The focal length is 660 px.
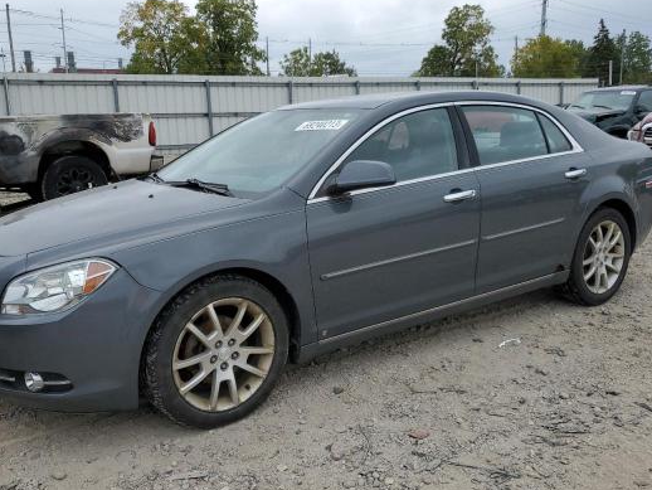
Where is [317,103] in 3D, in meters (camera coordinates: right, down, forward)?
(-0.05, -0.91, 4.27)

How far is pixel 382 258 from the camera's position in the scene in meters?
3.59

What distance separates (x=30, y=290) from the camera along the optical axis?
276cm

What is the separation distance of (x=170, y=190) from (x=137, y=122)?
6656 millimetres

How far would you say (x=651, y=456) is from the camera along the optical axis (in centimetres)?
291

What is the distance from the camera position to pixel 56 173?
9113 mm

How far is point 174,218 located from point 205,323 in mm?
522

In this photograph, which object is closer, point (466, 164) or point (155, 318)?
point (155, 318)

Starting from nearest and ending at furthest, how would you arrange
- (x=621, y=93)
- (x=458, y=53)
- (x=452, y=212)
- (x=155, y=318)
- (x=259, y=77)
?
(x=155, y=318)
(x=452, y=212)
(x=621, y=93)
(x=259, y=77)
(x=458, y=53)

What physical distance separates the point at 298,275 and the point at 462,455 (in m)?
1.14

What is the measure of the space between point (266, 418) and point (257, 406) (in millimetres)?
77

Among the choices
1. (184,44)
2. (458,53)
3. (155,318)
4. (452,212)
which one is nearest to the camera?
(155,318)

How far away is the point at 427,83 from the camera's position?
22.6 metres

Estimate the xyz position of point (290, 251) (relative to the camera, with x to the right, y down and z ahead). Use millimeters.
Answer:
(-179, 32, 3263)

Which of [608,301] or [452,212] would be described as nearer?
[452,212]

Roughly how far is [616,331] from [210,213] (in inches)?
113

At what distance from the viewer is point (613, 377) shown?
12.2 feet

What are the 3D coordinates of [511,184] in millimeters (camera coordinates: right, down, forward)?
(1161, -377, 4187)

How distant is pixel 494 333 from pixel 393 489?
1972mm

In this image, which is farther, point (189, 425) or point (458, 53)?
point (458, 53)

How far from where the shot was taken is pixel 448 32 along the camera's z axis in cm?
6043

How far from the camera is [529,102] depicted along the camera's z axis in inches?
183

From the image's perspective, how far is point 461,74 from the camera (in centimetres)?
6033
